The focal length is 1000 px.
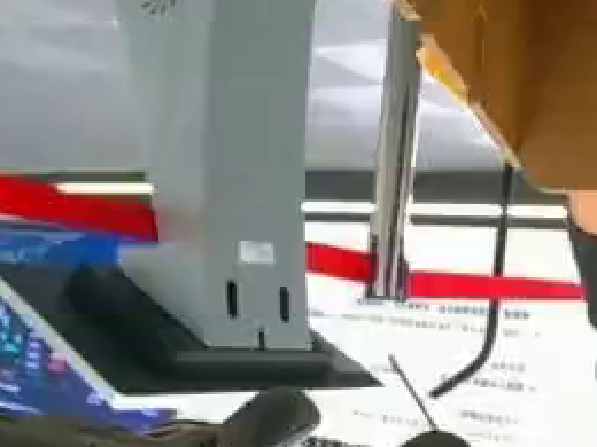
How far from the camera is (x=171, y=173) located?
4.275 feet

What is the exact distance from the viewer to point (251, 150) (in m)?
1.310

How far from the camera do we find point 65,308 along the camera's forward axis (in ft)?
3.980

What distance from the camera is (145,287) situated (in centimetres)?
130.9

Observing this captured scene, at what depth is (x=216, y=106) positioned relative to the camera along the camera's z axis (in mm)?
1268

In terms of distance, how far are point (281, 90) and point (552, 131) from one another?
1120 mm

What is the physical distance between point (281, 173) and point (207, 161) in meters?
0.126

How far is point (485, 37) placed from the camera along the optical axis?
237mm

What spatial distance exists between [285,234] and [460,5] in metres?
1.124

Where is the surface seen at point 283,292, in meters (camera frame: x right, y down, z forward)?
(-0.017, 0.092, 1.335)

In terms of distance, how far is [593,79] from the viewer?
0.788 ft

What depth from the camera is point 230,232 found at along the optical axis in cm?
127.9

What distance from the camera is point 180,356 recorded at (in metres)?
1.182

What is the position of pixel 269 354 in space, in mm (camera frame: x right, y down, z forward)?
(-34, 171, 1306)

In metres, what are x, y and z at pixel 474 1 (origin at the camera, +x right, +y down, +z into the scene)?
(0.042, -0.052, 0.232)
